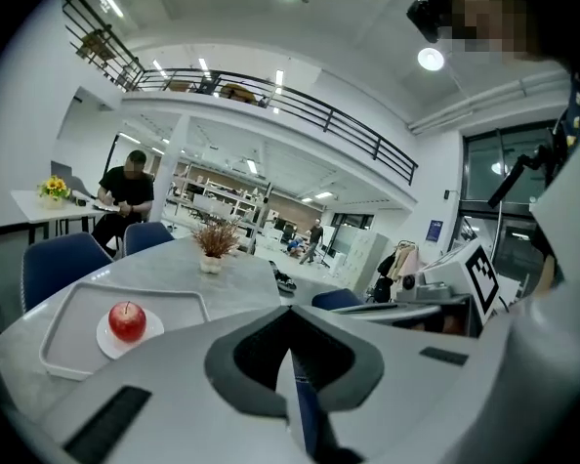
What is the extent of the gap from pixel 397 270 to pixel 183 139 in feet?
15.79

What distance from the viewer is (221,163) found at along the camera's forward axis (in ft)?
7.94

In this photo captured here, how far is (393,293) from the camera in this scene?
2.58m

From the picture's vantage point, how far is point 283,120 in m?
2.26

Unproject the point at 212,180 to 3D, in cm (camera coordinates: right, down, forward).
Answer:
(-285.4, -192.8, 492.8)

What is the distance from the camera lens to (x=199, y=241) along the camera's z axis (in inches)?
22.13

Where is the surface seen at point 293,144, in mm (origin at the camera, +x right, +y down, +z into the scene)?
(64, -1571, 2419)

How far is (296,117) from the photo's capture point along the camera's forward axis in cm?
254.7

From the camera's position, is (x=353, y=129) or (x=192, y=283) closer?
(x=192, y=283)

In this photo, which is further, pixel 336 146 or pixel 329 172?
pixel 329 172

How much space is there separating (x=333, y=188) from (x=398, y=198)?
79.01 inches

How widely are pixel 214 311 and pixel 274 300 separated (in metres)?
0.27

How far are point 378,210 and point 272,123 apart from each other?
3877 mm

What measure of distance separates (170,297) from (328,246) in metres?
5.41

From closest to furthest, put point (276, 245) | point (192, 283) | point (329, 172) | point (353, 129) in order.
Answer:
1. point (192, 283)
2. point (353, 129)
3. point (329, 172)
4. point (276, 245)

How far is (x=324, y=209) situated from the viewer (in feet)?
19.05

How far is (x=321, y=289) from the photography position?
296.7 centimetres

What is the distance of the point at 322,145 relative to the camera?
2502 millimetres

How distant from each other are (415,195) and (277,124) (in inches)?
137.77

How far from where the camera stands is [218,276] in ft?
2.00

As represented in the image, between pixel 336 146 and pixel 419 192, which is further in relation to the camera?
pixel 419 192

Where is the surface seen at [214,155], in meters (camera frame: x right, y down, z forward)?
(-1.312, -1.338, 2.251)

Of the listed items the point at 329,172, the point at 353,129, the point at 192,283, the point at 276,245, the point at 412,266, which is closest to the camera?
the point at 192,283
